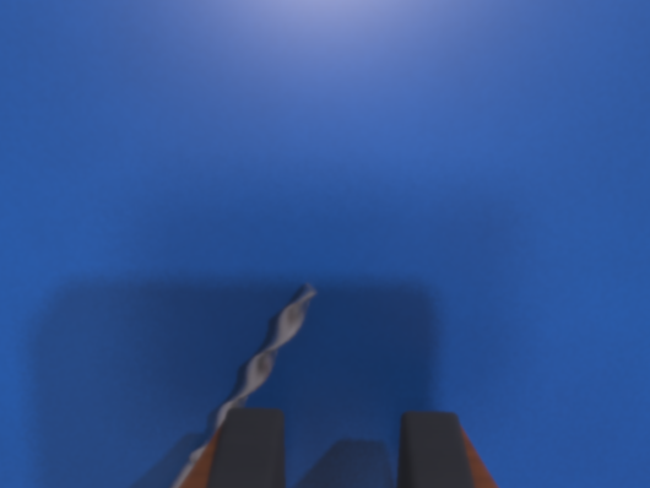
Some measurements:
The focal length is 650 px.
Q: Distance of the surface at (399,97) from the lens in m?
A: 0.090
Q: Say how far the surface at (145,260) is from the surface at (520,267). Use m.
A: 0.054
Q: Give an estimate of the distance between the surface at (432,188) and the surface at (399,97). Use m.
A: 0.013
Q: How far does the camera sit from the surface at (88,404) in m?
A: 0.098
